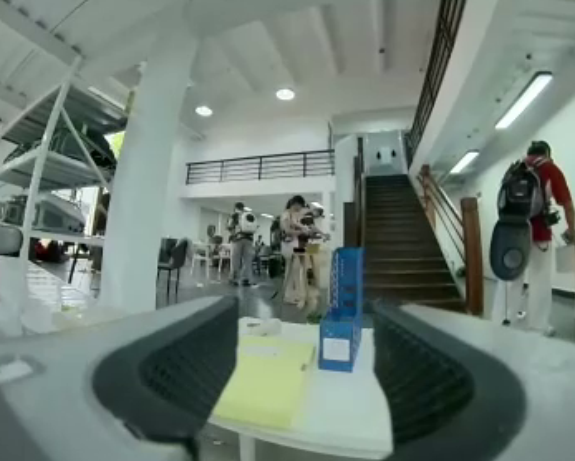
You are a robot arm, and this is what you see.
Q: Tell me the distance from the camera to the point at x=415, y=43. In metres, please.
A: ~5.1 m
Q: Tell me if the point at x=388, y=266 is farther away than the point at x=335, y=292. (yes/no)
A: Yes
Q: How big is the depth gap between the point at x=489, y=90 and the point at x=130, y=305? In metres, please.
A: ~0.9 m
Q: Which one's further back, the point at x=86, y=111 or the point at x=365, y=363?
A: The point at x=86, y=111
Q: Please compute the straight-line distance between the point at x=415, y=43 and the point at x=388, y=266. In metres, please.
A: ~6.1 m
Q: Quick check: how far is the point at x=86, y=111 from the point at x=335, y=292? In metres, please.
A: ~1.9 m
